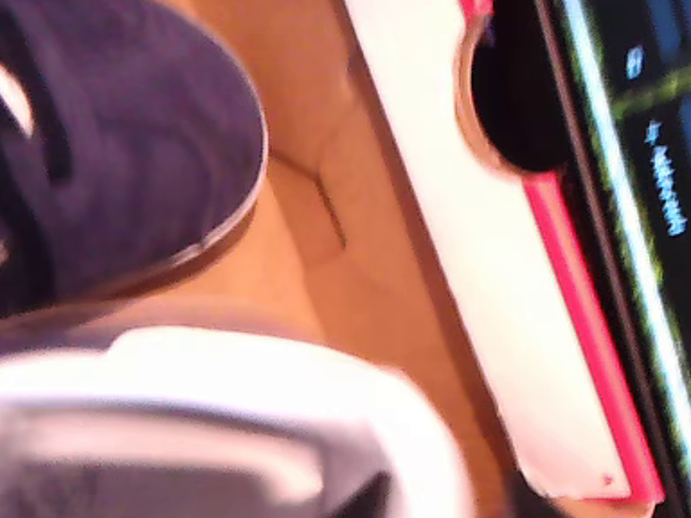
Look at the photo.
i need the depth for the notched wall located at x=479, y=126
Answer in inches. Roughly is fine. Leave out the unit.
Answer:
8
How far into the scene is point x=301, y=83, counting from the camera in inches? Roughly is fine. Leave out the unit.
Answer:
10
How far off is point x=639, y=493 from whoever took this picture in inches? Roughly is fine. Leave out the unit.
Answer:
8
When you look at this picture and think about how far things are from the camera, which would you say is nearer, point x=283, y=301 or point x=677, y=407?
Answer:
point x=677, y=407
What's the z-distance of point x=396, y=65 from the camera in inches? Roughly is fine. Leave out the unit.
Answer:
9
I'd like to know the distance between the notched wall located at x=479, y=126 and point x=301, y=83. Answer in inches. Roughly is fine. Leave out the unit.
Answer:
3
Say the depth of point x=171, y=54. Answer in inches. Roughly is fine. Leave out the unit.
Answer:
9
